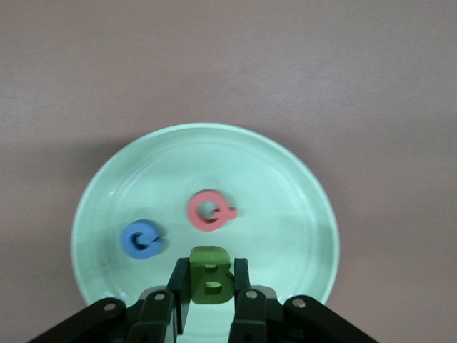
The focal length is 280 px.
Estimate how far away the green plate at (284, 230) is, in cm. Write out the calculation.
Actual size ≈ 18.4 cm
Edge pixels: (76, 215), (332, 212)
Size in pixels = √((332 - 76)² + (215 - 212)²) = 256 px
Depth = focal length · actual size / size in pixels = 280 · 18.4 / 256 = 20.1 cm
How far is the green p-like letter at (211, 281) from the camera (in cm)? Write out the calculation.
Actual size ≈ 3.1 cm
Edge pixels: (210, 246), (213, 303)
Size in pixels = √((213 - 210)² + (303 - 246)²) = 57 px
Depth = focal length · actual size / size in pixels = 280 · 3.1 / 57 = 15.2 cm
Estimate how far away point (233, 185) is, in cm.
21.7
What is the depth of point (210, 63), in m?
0.204
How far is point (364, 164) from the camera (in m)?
0.217
